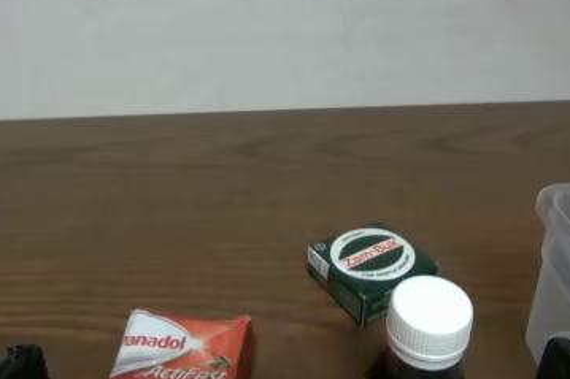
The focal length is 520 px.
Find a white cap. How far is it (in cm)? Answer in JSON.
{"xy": [429, 319], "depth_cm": 18.1}
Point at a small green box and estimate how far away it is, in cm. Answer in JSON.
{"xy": [365, 259], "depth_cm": 34.3}
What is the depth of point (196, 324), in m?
0.286
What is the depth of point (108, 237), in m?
0.422
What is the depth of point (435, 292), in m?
0.192
